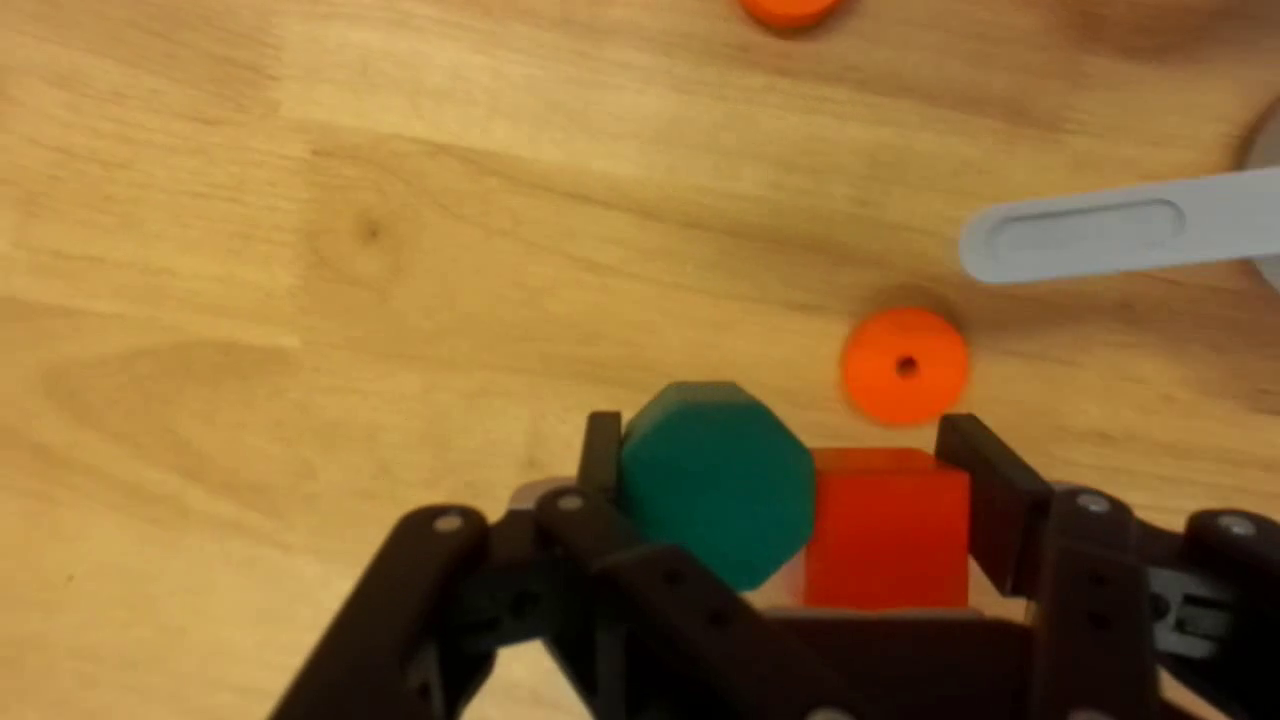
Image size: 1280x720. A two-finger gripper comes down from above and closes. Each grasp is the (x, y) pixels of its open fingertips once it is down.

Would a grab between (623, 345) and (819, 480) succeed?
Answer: No

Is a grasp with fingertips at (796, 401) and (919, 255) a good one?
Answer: No

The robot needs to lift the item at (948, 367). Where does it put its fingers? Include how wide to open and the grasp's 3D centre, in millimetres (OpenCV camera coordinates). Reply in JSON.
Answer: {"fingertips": [[838, 432], [961, 287]], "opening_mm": 58, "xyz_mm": [79, -1, 229]}

